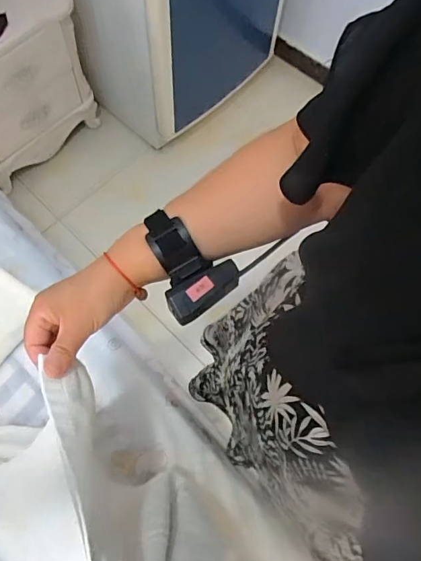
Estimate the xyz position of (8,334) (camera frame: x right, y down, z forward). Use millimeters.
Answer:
(-385, 104, 798)

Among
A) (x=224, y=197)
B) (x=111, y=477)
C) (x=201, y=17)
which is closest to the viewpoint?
(x=224, y=197)

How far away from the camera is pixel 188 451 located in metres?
0.76

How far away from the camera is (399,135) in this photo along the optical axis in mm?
330

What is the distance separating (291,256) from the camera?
586mm

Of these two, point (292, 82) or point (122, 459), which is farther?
point (292, 82)

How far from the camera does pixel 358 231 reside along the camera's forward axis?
0.38 metres

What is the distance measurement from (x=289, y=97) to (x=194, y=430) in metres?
1.24

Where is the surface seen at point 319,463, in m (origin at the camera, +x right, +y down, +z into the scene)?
(0.088, 0.151, 0.367)

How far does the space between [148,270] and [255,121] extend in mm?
1313

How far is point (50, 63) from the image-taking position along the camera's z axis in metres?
1.27

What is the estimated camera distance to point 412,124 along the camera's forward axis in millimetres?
324

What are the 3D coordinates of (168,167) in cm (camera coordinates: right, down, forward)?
(-15.6, -40.3, 159.2)

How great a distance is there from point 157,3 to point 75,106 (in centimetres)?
43.8

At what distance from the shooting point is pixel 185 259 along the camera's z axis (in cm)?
39.7

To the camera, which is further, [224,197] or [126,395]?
[126,395]

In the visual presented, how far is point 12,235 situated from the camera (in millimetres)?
928

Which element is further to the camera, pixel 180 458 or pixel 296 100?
pixel 296 100

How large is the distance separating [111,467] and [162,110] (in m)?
1.39

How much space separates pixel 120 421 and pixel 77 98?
1.13 m

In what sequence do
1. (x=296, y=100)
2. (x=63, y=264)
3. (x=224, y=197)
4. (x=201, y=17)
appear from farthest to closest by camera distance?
(x=296, y=100) > (x=201, y=17) > (x=63, y=264) > (x=224, y=197)

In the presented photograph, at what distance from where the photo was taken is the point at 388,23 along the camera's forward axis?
30.5cm

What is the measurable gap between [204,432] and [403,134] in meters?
0.62
